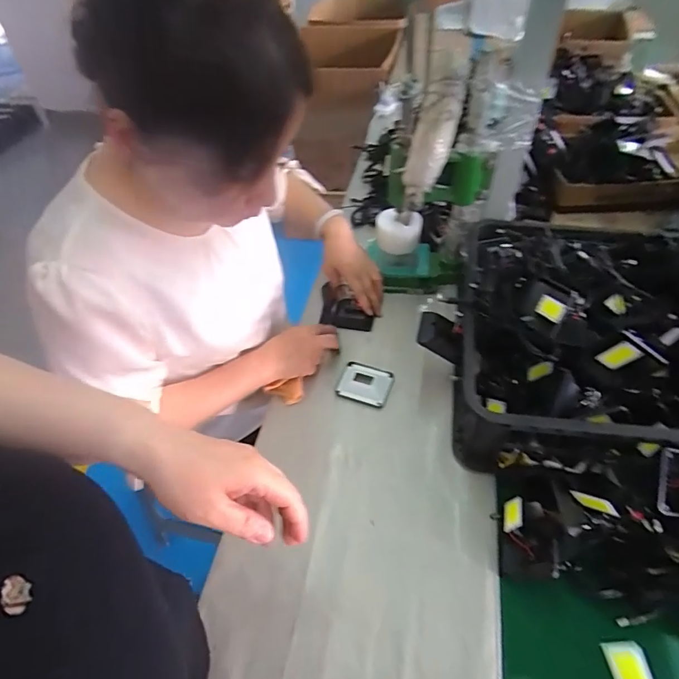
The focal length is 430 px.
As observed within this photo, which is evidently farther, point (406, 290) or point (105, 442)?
point (406, 290)

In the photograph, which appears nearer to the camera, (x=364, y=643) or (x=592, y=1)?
(x=364, y=643)

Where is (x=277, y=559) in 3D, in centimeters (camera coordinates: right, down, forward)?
(-7.4, 26.5, 52.2)

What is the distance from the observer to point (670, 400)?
0.53 meters

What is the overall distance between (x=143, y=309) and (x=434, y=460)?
43.1 cm

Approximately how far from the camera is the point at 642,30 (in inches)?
77.14

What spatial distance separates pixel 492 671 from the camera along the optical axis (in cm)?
44.0

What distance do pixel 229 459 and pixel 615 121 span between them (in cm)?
113.9

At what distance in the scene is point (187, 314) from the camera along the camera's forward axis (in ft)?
1.83

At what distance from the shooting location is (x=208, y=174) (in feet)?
1.37

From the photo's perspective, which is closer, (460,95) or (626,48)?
(460,95)

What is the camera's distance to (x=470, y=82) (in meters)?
0.60

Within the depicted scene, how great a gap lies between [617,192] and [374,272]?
22.82 inches

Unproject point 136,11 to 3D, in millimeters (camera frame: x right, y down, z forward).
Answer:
(-181, -292, 386)

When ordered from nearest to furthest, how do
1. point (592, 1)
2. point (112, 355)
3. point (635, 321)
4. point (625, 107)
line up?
1. point (112, 355)
2. point (635, 321)
3. point (625, 107)
4. point (592, 1)

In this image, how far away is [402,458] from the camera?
610mm

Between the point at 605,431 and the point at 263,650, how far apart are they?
44.3cm

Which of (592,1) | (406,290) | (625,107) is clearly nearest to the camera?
(406,290)

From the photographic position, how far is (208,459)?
0.986 ft

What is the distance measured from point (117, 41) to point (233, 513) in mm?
477

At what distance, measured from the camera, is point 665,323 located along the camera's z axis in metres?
0.54

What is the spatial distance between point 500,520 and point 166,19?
63.4 cm

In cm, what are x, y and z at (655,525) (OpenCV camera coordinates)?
(34.1, 20.0, 46.7)
